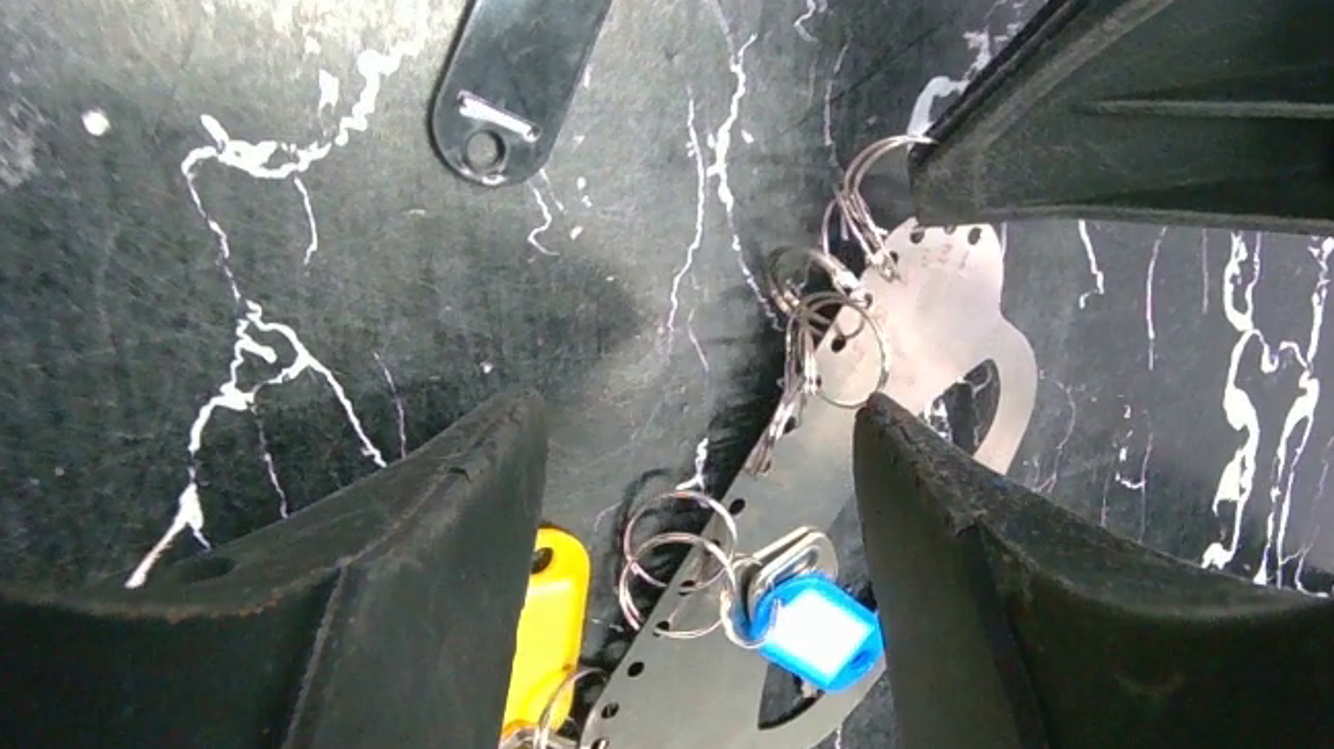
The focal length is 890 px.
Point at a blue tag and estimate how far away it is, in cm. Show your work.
Location: (820, 634)
Edges: (788, 669), (847, 592)
Span in the image = sqrt((847 - 788)**2 + (669 - 592)**2) = 97 px
True span ~ 2.2 cm
Distance = focal length * true span / span in the image = 890 * 2.2 / 97 = 20.2 cm
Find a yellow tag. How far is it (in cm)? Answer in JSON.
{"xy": [554, 614], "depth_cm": 17.4}
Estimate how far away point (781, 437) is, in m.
0.184
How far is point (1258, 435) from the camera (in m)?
0.316
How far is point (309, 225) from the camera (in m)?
0.142
